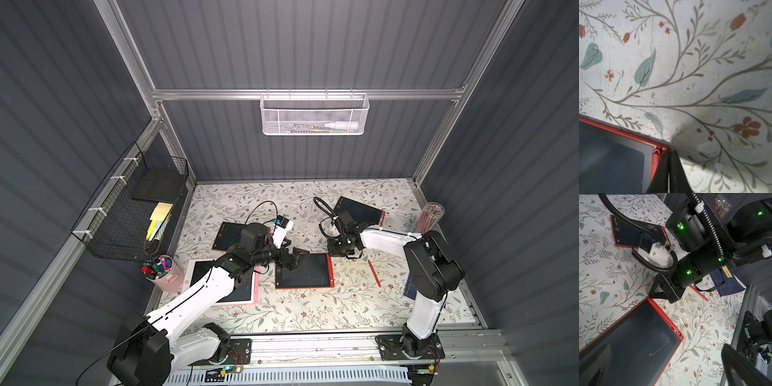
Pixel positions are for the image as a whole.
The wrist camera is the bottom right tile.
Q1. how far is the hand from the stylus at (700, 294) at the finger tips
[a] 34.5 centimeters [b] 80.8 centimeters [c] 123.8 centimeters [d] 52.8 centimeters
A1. a

